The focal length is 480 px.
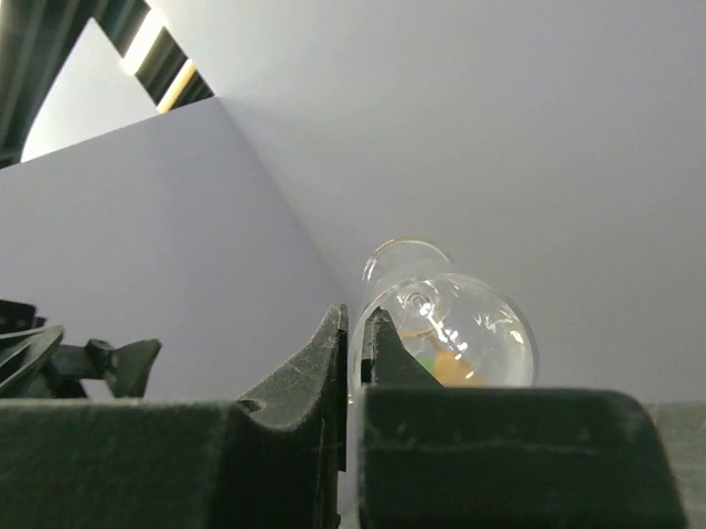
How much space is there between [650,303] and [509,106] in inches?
13.54

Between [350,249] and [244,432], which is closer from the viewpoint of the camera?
[244,432]

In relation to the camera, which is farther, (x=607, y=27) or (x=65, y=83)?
(x=65, y=83)

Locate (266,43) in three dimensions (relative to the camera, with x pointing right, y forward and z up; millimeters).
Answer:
(-162, 907, 416)

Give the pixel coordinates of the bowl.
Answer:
(458,331)

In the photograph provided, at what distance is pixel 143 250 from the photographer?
0.91 meters

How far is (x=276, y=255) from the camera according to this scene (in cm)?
105.1

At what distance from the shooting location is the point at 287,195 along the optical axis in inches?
42.77

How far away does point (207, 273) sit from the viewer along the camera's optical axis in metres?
0.96

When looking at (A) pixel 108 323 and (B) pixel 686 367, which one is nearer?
(B) pixel 686 367

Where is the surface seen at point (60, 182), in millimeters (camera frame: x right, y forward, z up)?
(-515, 870, 145)

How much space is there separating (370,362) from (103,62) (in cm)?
135.0

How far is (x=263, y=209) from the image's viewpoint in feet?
3.49

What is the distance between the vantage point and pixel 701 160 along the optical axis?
53.0 cm

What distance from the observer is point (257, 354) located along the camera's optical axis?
3.168 feet

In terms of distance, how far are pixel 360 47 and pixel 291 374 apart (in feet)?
2.55

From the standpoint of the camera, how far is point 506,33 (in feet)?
2.00

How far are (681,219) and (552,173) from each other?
17.3 cm
